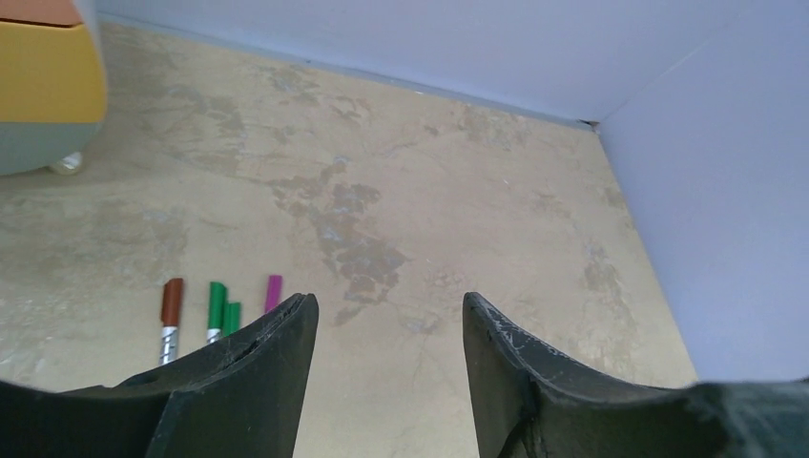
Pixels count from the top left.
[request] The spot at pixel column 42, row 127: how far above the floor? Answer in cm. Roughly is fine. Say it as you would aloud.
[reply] nine centimetres
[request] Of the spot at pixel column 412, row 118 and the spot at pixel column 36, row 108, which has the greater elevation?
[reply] the spot at pixel column 36, row 108
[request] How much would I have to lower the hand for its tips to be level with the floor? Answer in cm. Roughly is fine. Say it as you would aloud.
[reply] twenty-six centimetres
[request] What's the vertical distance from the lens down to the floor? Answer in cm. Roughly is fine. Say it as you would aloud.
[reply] thirty-nine centimetres
